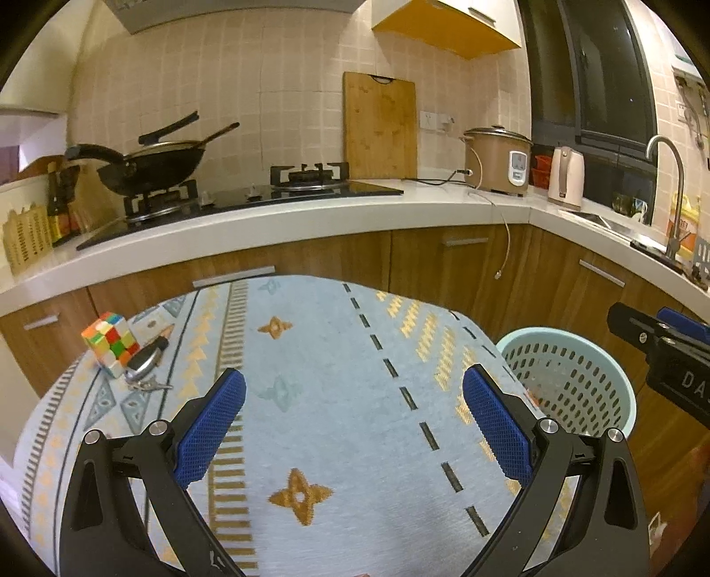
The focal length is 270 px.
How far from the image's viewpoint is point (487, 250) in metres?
0.637

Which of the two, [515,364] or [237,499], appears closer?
[237,499]

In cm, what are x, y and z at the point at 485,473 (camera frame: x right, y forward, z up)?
(9.4, 14.9, -13.0)

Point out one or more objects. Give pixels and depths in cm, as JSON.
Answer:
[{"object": "fob", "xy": [142, 371], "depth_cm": 22.7}, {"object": "blue patterned cloth", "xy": [337, 400], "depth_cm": 22.2}, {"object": "pencil", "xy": [164, 333], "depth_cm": 29.7}]

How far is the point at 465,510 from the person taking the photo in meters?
0.127

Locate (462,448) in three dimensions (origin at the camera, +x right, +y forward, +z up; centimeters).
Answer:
(8.1, 17.2, -11.7)

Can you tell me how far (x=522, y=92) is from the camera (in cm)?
85.9

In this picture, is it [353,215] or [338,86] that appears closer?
[353,215]

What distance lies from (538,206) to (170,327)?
0.898 metres

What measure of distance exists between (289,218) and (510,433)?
40.8cm

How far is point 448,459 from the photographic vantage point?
6.52 inches

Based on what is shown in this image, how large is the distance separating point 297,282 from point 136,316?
0.899 ft

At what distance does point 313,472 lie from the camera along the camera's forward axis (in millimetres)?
162

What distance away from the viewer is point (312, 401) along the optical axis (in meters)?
0.222

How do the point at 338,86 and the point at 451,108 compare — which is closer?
the point at 338,86

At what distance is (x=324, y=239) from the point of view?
0.462 m

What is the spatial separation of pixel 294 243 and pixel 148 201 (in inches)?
16.99

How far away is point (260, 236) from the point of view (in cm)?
40.3
